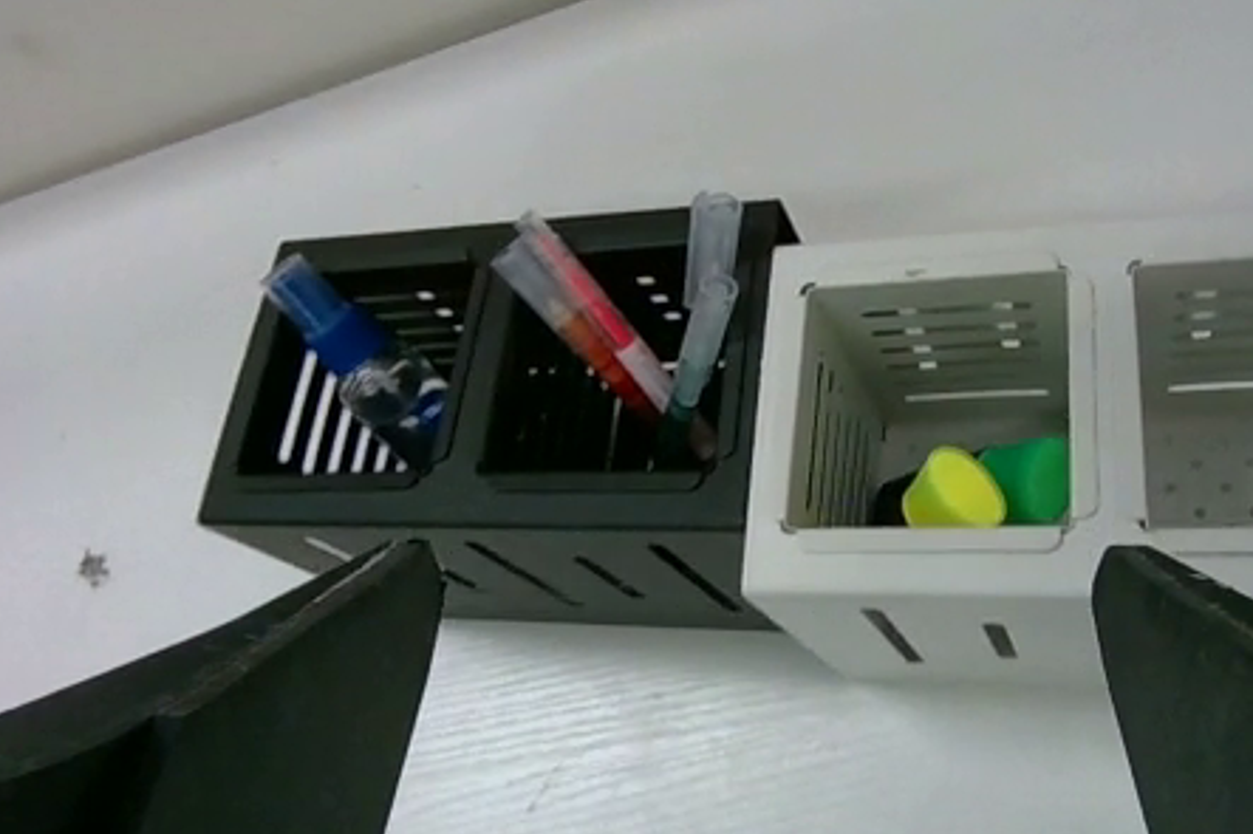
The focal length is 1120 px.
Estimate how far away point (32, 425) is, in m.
0.582
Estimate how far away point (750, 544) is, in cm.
29.7
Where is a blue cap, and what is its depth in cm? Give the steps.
Position in the image: (337, 329)
Endpoints: (275, 267), (367, 359)
Apparent span = √((367 − 275)² + (359 − 267)²) = 130 px
Actual span ≈ 4.2 cm
Distance = focal length × actual span / apparent span = 1120 × 4.2 / 130 = 36.2 cm
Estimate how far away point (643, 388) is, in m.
0.367
